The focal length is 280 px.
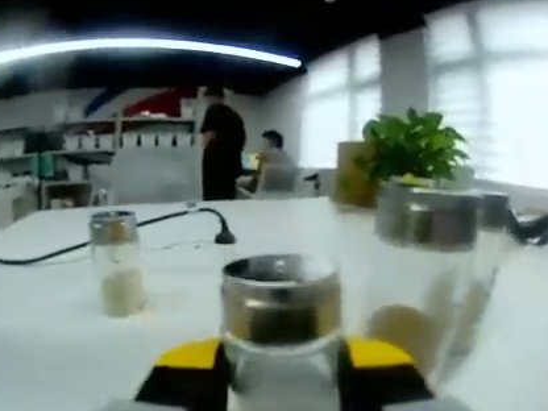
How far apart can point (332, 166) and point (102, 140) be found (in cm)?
393.1

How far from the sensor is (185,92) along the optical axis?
4.791m

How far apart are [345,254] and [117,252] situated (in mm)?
330

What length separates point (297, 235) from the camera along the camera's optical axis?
1.778ft

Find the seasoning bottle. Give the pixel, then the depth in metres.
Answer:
[279, 348], 0.078 metres

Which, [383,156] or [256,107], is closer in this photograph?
[383,156]

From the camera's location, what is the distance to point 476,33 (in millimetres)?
1635

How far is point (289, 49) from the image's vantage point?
3763 millimetres

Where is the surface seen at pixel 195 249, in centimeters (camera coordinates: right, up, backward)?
(-12.5, -6.9, -42.2)

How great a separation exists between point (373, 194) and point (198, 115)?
4559mm

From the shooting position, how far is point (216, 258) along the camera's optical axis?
0.381m

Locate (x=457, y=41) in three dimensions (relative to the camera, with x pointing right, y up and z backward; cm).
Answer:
(172.3, 160.6, -184.2)

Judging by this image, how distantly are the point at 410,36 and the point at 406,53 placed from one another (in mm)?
221

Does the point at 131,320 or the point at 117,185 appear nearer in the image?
the point at 131,320

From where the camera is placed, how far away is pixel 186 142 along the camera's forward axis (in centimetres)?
478.4

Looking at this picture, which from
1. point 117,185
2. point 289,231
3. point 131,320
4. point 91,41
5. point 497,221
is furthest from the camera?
point 91,41

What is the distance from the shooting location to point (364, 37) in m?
2.945

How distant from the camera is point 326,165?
12.651 ft
